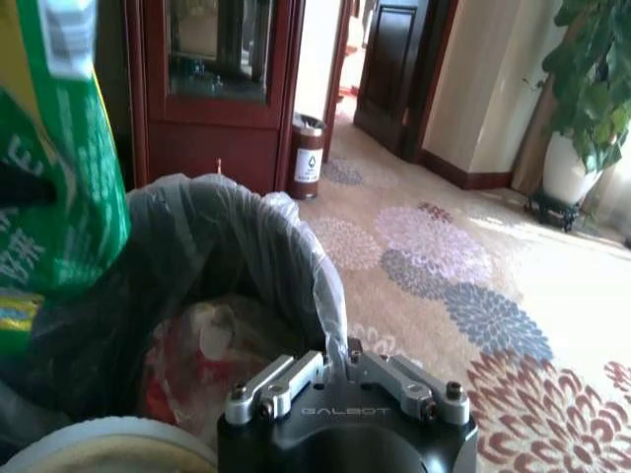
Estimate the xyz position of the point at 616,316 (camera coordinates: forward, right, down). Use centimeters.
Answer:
(133.8, 126.2, 23.4)

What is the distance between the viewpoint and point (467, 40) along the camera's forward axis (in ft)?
7.203

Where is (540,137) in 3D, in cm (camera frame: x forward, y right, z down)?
(238.8, 168.0, -59.6)

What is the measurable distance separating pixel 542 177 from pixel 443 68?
2.913 feet

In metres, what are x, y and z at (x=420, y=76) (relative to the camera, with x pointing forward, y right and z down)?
(2.399, 0.773, -0.940)

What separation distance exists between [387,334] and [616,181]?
231.6cm

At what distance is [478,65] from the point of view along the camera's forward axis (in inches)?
84.75

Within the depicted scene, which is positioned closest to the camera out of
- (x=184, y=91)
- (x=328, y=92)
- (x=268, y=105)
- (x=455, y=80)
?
(x=184, y=91)

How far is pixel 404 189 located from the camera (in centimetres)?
202.7

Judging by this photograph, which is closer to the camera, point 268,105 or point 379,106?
point 268,105

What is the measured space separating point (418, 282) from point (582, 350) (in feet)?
1.901

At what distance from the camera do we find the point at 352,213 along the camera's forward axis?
159.7 centimetres

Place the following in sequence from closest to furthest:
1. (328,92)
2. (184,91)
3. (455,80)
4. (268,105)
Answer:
(184,91) < (268,105) < (328,92) < (455,80)

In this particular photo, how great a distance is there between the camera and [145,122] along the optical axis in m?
1.009

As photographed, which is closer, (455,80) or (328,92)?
(328,92)

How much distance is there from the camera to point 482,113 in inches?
85.08

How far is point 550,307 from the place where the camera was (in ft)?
4.221

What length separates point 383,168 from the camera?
2.271 metres

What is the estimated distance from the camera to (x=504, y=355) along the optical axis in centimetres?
101.4

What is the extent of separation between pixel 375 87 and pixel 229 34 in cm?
190.0

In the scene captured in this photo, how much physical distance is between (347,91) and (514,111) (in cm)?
198.6

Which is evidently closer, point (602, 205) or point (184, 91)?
point (184, 91)

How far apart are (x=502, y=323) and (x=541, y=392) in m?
0.246
